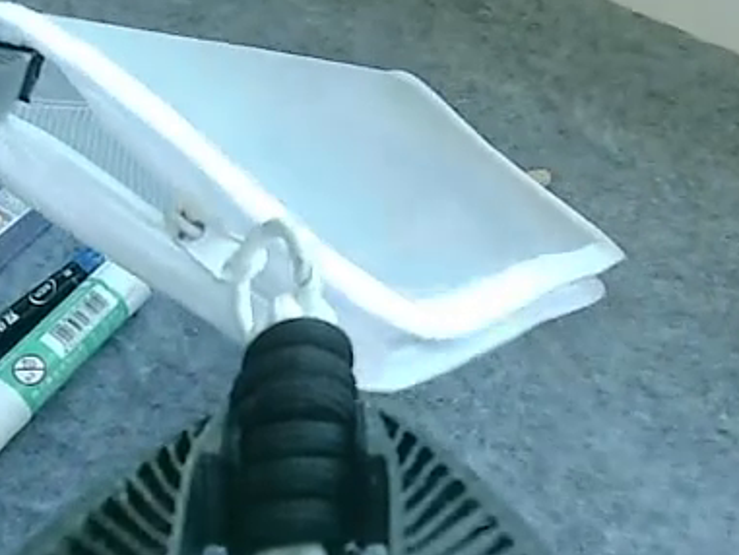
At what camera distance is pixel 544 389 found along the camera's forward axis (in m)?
0.311

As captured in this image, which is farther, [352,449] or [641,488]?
[641,488]

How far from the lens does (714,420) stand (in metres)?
0.312

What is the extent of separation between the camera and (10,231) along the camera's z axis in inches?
12.38

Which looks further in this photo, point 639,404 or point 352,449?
point 639,404

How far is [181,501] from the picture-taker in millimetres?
106

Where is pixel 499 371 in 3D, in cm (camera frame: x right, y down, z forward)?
(4.6, 3.3, 31.3)

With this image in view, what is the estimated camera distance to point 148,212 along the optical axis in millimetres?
170

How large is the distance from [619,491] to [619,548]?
0.79 inches

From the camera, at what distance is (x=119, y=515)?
0.334ft

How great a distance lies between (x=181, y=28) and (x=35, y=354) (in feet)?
0.719

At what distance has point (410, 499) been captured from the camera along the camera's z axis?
0.108 metres

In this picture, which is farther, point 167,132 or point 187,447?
point 167,132

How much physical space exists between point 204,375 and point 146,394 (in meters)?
0.020

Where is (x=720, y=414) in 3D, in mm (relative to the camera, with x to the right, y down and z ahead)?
(124, 48, 315)

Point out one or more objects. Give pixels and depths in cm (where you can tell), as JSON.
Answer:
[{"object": "lifted pouch", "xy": [363, 193]}, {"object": "pale tube", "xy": [41, 358], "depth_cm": 27.4}]

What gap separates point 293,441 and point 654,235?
0.941ft

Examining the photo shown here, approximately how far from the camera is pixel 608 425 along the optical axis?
0.304 meters
